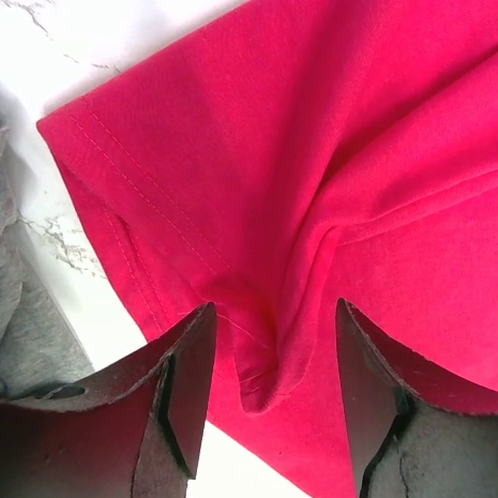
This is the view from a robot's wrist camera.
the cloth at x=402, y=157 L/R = right
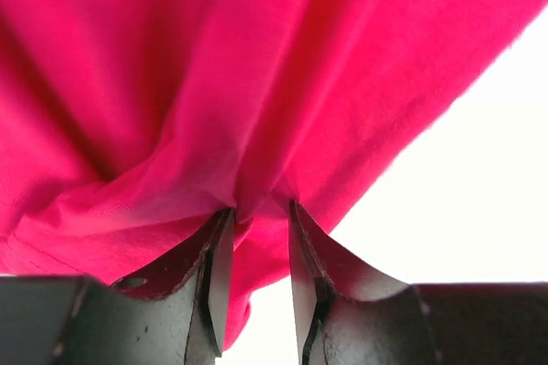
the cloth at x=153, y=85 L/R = left
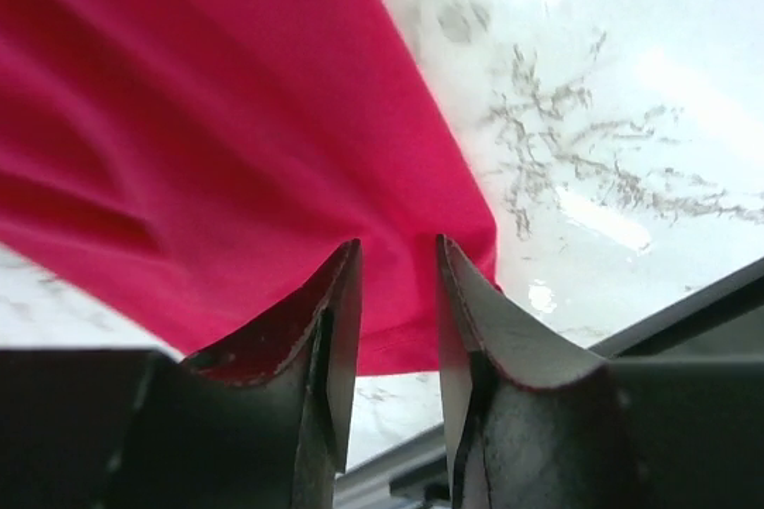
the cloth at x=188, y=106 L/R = left
